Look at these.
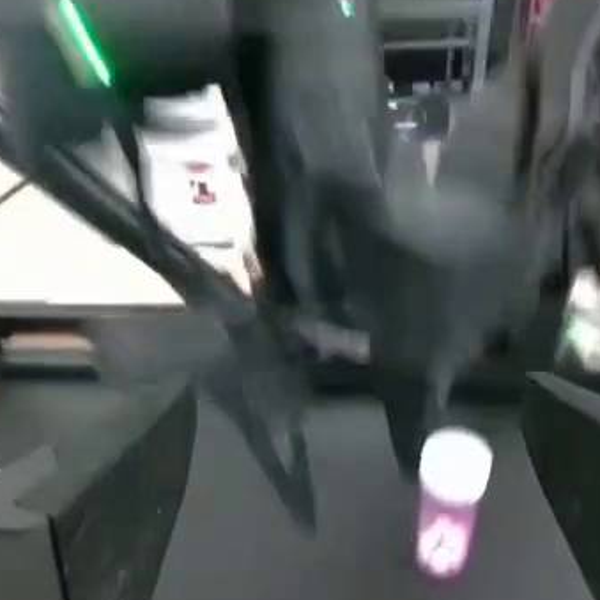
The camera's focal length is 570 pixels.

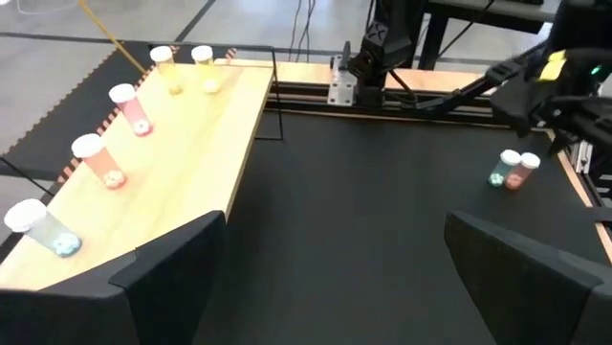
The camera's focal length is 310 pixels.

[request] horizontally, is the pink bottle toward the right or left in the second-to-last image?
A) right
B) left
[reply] A
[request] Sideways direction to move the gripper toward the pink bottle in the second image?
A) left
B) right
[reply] A
